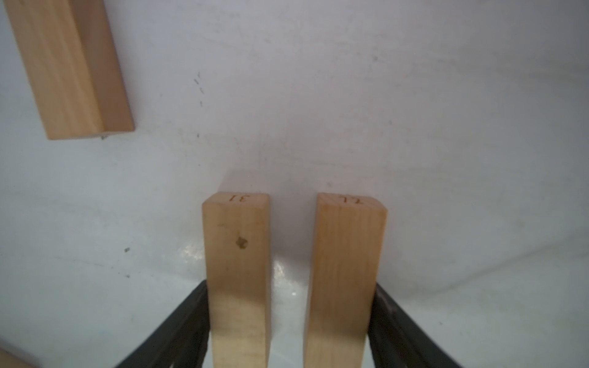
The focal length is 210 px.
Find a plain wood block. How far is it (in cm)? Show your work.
Pixel: (350, 217)
Opposite edges: (310, 279), (375, 285)
Apparent span = sqrt((375 - 310)**2 + (285 - 279)**2) = 65 px
Real span ~ 2.5 cm
Depth = focal length * real span / apparent span = 210 * 2.5 / 65 = 8.1 cm
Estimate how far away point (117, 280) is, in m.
0.10
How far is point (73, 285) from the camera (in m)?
0.11
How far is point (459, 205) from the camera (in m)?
0.09
